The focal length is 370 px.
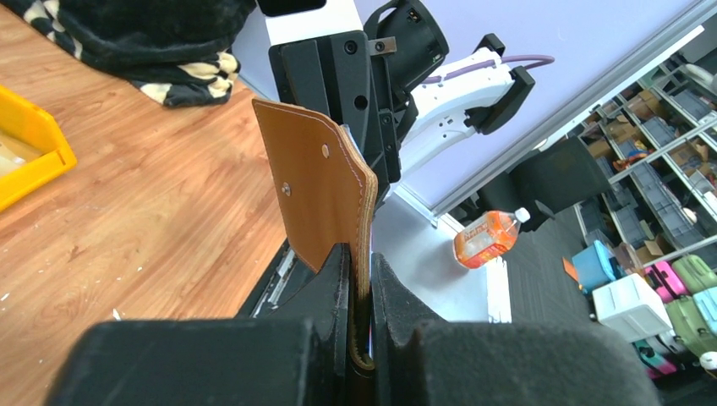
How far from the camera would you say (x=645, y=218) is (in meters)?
4.198

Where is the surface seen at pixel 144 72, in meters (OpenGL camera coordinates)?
(-0.382, 0.233, -0.625)

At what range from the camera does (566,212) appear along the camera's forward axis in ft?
15.637

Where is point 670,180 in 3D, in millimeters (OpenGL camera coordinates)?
(3597, 308, -4238)

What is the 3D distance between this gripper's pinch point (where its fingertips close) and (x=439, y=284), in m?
0.733

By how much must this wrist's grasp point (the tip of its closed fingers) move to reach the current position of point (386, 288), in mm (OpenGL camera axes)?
(7, -3, 52)

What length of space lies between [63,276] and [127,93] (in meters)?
0.337

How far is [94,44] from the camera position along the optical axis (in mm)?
576

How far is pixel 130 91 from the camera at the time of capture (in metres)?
0.616

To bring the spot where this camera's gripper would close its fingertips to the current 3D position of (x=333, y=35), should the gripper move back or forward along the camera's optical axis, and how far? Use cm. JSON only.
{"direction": "forward", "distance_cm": 5.7}

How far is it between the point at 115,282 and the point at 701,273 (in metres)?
4.383

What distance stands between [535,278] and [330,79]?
3.316 metres

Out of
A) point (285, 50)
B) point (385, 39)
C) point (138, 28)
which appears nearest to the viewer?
point (285, 50)

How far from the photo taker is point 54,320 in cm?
38.9

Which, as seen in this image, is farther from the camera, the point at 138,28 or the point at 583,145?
the point at 583,145

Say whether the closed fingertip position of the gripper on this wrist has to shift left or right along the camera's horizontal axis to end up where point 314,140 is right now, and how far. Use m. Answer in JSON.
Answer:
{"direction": "left", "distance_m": 0.019}

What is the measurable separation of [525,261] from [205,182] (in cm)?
309.3

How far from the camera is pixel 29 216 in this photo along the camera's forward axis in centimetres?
42.7

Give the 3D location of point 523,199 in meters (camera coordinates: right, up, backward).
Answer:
(1.148, 0.055, -2.631)

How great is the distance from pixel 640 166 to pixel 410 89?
5396 mm

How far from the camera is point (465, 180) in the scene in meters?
0.930

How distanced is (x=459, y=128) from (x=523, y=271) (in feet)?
9.299

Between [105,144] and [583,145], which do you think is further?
[583,145]

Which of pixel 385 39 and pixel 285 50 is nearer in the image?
pixel 285 50

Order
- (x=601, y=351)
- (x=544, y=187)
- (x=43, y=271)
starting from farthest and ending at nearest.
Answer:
1. (x=544, y=187)
2. (x=43, y=271)
3. (x=601, y=351)

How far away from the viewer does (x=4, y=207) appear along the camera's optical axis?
395mm

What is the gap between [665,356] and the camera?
3.105 metres
